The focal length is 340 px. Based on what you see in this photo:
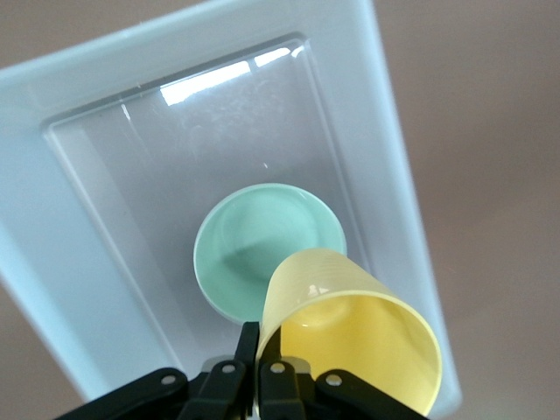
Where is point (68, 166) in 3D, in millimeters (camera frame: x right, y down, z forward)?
(-171, -38, 268)

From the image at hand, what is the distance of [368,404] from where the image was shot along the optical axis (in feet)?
0.318

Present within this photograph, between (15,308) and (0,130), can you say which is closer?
(0,130)

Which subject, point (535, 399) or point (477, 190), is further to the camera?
point (535, 399)

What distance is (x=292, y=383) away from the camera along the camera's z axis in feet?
0.359

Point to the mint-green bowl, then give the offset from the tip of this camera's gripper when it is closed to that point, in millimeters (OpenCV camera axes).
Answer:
[254,245], offset (-16, -33, 146)

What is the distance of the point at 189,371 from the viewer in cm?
33.8

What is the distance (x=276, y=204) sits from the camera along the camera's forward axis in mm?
303

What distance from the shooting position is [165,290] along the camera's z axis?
1.018ft

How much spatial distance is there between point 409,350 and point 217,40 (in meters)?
0.247

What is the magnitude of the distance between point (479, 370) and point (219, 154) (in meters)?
0.393

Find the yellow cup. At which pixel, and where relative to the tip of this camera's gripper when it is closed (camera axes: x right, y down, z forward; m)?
[350,325], offset (0.052, 0.006, 0.043)

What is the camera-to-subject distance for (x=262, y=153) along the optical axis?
0.948ft

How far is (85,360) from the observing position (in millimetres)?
241

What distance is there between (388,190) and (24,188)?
0.292 metres

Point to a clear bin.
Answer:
(88,289)

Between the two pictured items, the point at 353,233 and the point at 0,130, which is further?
the point at 353,233

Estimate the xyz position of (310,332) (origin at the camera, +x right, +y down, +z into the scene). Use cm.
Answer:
(1.7, 7.4, 21.3)

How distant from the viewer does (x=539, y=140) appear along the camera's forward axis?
32.6cm

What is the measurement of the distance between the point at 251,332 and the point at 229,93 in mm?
195
